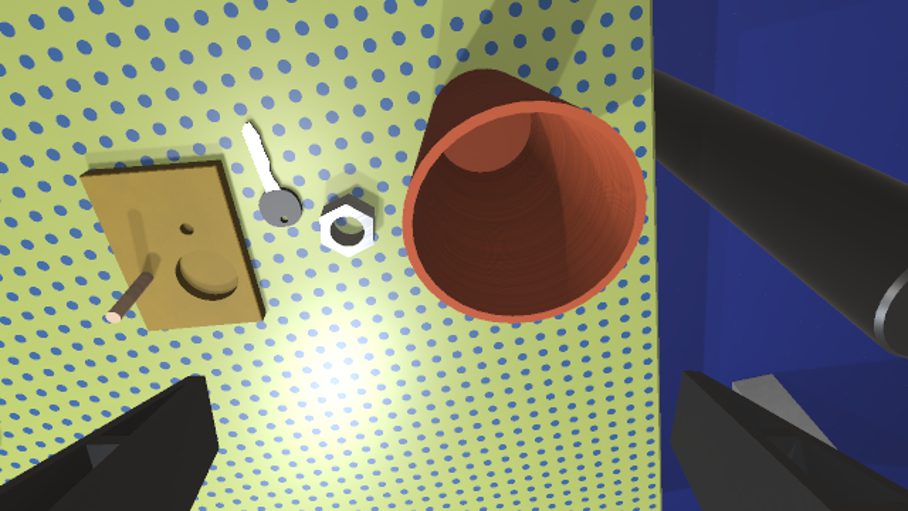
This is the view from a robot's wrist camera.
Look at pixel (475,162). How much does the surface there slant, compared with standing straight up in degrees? 90
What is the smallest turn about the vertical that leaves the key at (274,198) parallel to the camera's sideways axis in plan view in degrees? 80
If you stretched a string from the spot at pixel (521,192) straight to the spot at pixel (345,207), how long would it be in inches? 3
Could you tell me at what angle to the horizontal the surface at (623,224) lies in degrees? 84
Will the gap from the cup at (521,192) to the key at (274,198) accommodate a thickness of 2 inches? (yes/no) yes
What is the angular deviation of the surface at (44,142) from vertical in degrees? 90
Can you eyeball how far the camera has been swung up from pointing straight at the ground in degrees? 30
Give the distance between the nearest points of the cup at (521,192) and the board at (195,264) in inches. 4
